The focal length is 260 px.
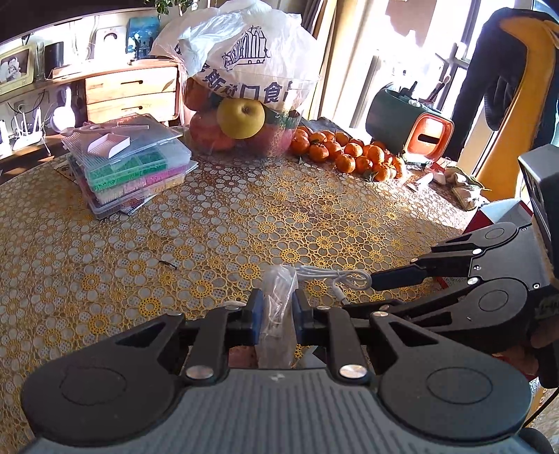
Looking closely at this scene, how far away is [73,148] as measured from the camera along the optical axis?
0.251 m

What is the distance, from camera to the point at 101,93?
0.964 metres

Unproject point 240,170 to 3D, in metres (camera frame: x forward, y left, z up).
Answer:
(0.373, 0.053, 0.091)

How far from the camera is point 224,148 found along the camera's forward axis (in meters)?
0.377

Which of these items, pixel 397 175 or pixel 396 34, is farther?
pixel 396 34

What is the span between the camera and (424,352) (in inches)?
2.41

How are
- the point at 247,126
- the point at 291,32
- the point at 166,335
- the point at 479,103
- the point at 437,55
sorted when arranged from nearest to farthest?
1. the point at 166,335
2. the point at 291,32
3. the point at 247,126
4. the point at 479,103
5. the point at 437,55

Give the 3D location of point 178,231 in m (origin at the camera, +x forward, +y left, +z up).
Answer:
(0.264, 0.104, 0.002)

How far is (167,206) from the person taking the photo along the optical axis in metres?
0.289

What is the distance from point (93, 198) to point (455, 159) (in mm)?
975

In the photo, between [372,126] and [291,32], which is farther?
[372,126]

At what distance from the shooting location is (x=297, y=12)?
1063mm

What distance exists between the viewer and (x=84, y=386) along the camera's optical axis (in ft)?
0.143

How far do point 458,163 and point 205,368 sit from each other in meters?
1.252

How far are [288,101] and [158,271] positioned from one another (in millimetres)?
278

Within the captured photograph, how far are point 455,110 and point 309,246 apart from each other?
79.6cm

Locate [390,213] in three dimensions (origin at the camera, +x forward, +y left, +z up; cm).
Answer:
(37.4, -17.3, 2.9)

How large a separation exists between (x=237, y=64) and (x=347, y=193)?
0.800 ft

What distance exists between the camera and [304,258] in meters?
0.272

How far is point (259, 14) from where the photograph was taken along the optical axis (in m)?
0.246

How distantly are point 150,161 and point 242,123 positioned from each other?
133 mm

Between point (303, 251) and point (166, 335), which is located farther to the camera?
point (303, 251)

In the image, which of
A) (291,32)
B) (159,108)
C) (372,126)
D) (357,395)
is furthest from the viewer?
(159,108)
